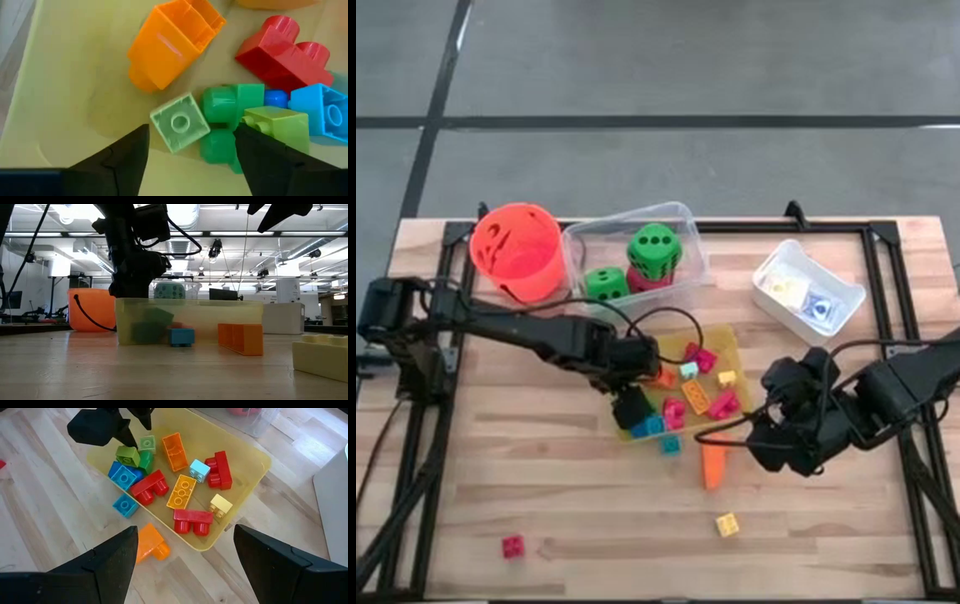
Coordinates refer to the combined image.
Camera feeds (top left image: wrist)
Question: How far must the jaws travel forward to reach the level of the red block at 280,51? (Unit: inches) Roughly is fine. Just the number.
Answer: 1

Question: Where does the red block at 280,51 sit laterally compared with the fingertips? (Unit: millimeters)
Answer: 60 to the right

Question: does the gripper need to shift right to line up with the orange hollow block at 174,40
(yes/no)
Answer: no

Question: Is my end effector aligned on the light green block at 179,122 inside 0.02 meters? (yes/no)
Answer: yes

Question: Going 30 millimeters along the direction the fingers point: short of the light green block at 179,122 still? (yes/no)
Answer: no

